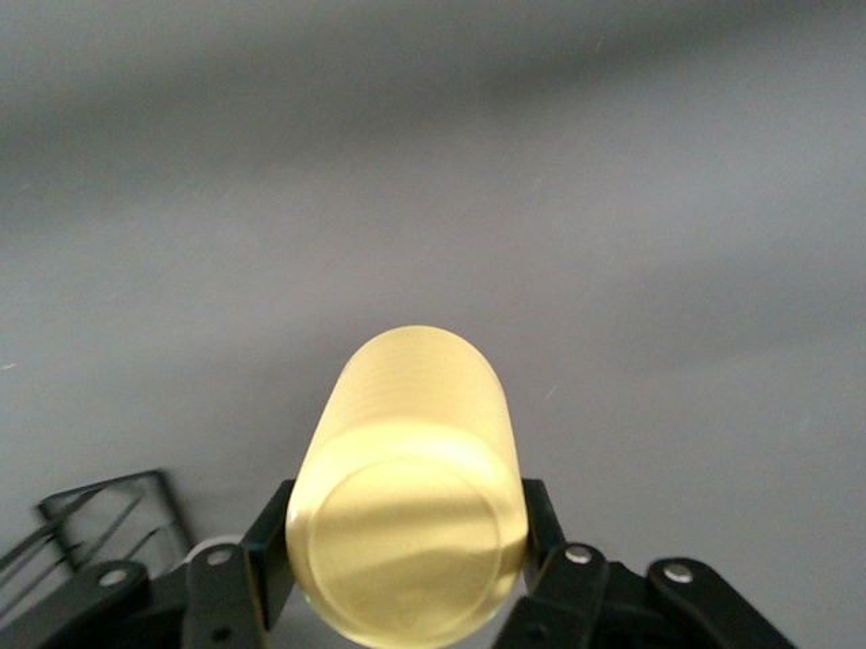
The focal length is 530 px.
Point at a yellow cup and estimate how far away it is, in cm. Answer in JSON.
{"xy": [407, 517], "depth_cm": 12.2}
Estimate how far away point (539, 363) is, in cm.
43.9
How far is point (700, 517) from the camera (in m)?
0.465
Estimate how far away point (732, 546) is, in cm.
47.1
